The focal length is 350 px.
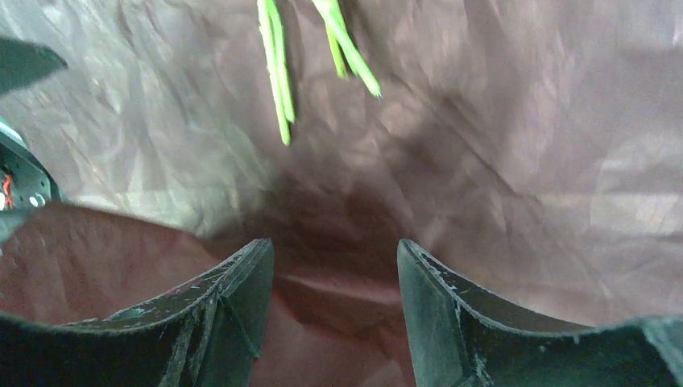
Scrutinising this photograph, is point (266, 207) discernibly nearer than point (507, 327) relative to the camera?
No

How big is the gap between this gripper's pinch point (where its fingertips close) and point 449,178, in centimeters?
7.1

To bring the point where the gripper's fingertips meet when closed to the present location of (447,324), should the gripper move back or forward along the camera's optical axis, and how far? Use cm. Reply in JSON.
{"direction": "back", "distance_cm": 7.1}

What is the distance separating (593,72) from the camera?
13.8 centimetres

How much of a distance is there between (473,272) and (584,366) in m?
0.155

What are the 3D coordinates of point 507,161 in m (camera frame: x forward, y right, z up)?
(0.162, 0.077, 0.016)

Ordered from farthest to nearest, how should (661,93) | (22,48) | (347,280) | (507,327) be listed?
(347,280) → (22,48) → (661,93) → (507,327)

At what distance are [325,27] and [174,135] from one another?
0.141m

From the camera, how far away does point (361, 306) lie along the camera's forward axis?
0.730 feet

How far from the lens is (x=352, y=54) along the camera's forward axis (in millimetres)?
158

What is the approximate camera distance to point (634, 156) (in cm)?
14.1

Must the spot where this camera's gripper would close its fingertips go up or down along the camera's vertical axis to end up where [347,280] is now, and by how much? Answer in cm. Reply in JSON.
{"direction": "down", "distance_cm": 3.4}

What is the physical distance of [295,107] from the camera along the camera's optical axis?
0.201m

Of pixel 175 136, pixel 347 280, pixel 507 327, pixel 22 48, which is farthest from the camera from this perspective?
pixel 175 136

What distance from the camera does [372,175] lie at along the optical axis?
7.65 inches

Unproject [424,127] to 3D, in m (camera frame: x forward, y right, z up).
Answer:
(0.173, 0.041, 0.034)

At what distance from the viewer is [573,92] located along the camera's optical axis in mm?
143

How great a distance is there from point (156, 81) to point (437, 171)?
0.660 feet

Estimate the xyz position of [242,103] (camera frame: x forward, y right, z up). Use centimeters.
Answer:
(21.6, -6.2, 5.7)

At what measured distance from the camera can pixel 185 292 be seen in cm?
8.6

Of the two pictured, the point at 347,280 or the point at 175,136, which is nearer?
the point at 347,280

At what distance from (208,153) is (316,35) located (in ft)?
0.376

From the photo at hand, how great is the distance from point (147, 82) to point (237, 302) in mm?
218

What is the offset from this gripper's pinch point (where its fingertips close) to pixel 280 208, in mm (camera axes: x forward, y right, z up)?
(82, -36, 12)

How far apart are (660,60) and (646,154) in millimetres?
36

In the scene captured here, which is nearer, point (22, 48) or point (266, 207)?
point (22, 48)

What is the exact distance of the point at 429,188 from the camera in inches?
7.17
